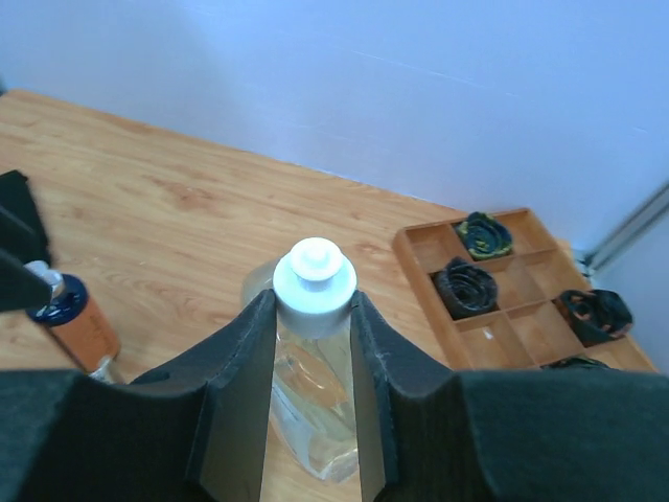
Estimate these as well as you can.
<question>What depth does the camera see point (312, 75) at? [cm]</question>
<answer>62.8</answer>
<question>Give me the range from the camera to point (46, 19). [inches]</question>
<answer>26.1</answer>
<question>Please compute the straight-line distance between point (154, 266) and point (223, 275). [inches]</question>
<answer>3.9</answer>
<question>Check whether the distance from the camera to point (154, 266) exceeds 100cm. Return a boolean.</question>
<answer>false</answer>
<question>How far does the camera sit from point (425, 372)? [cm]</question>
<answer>7.6</answer>
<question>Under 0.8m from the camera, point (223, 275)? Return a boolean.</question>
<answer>true</answer>
